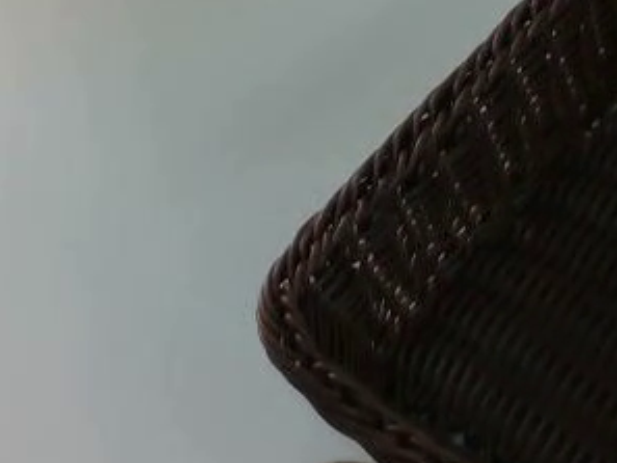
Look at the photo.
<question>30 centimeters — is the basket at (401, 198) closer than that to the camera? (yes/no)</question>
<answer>no</answer>
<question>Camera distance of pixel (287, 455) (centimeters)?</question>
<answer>approx. 47.2 centimeters</answer>
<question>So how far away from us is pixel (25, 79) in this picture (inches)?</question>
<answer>approx. 23.1 inches</answer>
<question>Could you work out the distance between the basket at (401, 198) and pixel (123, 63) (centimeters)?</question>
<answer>approx. 18.5 centimeters</answer>
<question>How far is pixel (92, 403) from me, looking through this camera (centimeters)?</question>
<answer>approx. 49.2 centimeters</answer>
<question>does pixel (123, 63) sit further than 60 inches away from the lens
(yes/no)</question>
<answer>no</answer>
